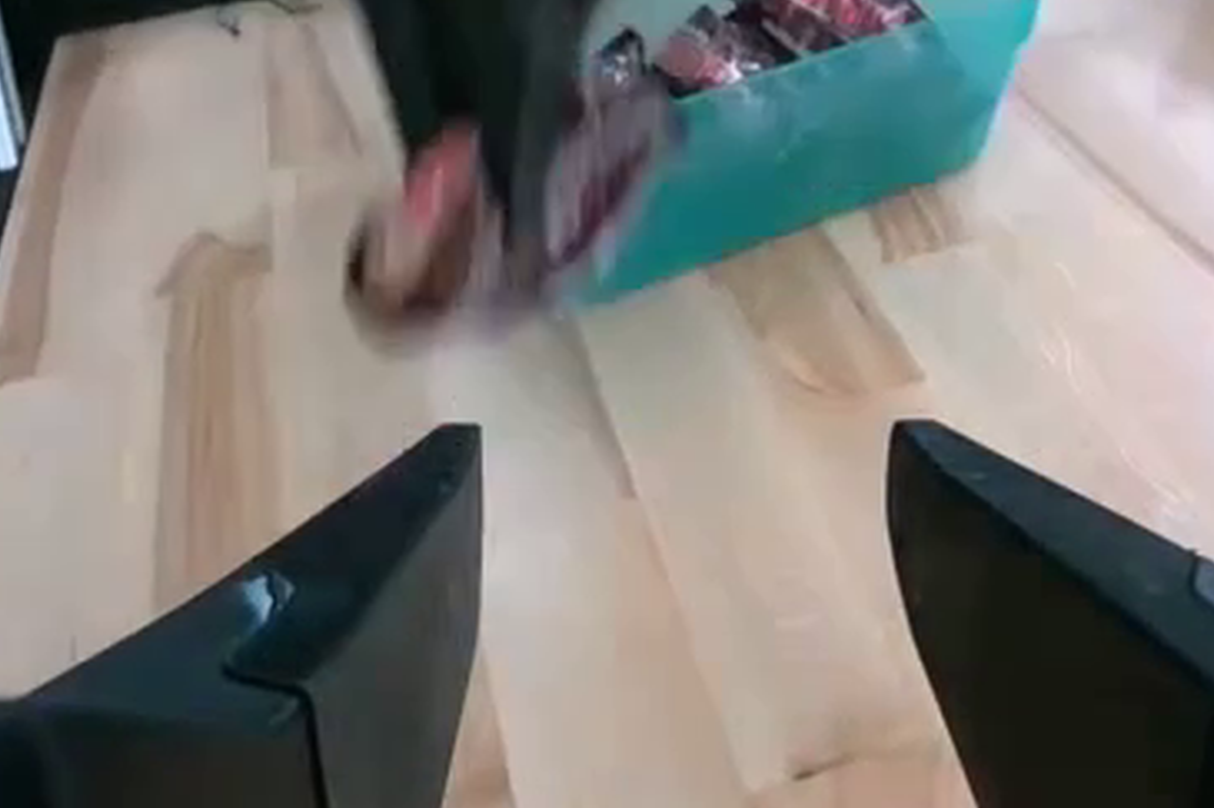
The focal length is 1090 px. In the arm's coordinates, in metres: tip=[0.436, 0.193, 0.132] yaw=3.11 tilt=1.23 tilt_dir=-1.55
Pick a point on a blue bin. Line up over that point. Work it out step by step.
Blue bin: pixel (863, 121)
Spot straight below the gripper: below the image
Gap right in the image: about 0.052 m
Gap up in the image: about 0.210 m
Image right, in the arm's axes = (cos(yaw), sin(yaw)) = (cos(3.11), sin(3.11)) = (-1.000, 0.032)
Image up, in the arm's axes = (-sin(yaw), cos(yaw)) = (-0.032, -1.000)
Move = gap right * image right + gap up * image up = 0.052 * (-1.000, 0.032) + 0.210 * (-0.032, -1.000) = (-0.059, -0.208) m
Goal = tip + move = (0.436, 0.193) + (-0.059, -0.208) = (0.377, -0.015) m
Length of the move = sqrt((-0.059)^2 + (-0.208)^2) = 0.216 m
Lined up already (within 0.02 m)? 0.216 >= 0.02, so no
